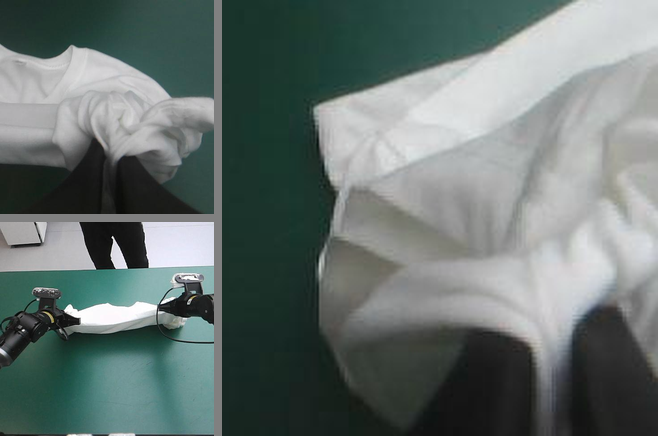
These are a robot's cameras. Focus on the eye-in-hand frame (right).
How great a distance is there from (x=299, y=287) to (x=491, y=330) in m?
0.188

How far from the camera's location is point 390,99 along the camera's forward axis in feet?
0.956

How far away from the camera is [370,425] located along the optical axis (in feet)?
0.902

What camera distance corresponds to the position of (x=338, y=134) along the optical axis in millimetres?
289

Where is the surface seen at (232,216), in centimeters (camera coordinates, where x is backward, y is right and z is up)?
(-29.8, -6.4, 0.1)

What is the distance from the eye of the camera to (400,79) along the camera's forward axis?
293 millimetres

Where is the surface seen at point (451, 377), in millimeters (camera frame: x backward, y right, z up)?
(-98, 1, -16)

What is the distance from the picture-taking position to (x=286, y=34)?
316 millimetres

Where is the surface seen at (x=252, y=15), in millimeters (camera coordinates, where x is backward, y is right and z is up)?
(-320, -63, 69)

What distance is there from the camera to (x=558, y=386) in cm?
10.7

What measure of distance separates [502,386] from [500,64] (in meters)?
0.207

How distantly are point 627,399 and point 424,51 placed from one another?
23.3 cm

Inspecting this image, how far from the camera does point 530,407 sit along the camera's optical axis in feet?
0.328

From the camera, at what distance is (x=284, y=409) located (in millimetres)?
279

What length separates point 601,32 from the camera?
0.292m
